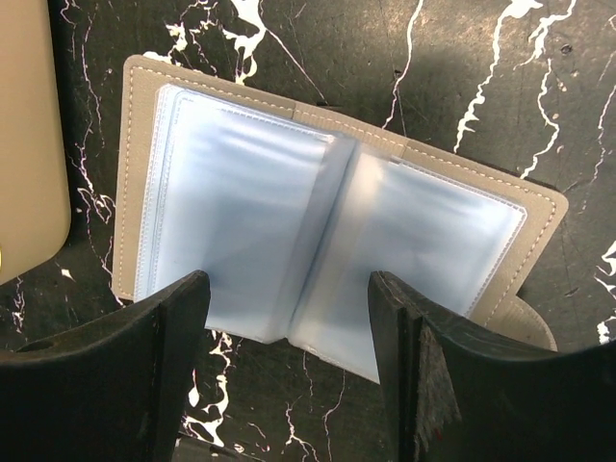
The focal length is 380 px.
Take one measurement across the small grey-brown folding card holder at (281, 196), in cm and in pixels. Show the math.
Real size ≈ 17.0 cm
Edge pixels: (118, 170), (514, 297)
Apparent size = sqrt((514 - 118)^2 + (297 - 170)^2) = 416 px
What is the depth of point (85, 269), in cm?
20.2
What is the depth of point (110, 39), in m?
0.15
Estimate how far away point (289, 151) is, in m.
0.13
